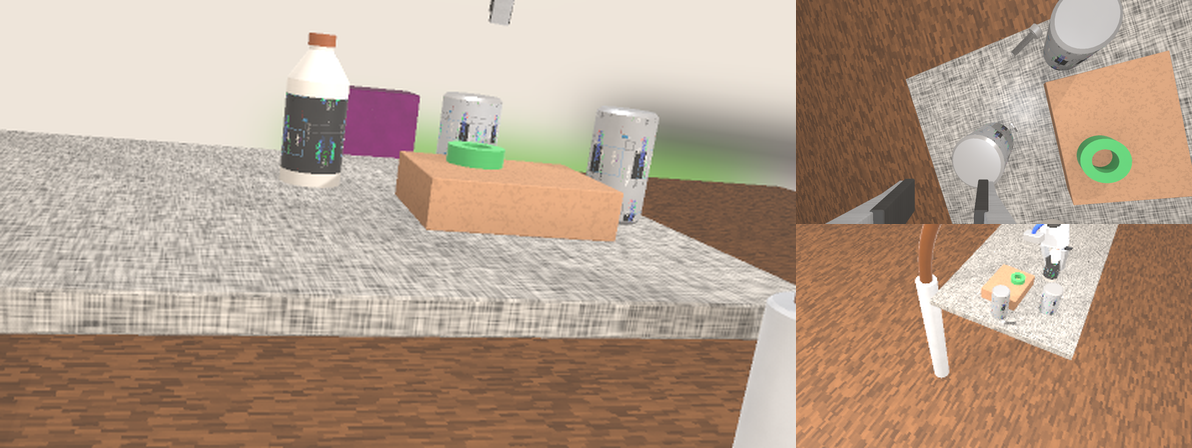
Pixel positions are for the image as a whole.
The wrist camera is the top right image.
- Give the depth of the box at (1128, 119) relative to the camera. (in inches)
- 8.7 in
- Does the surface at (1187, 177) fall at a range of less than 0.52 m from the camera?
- yes
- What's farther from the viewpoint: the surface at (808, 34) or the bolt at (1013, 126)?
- the surface at (808, 34)
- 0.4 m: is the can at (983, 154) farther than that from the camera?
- no
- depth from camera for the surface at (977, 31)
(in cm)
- 101.8 cm
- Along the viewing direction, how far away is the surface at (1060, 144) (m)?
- 0.245 m
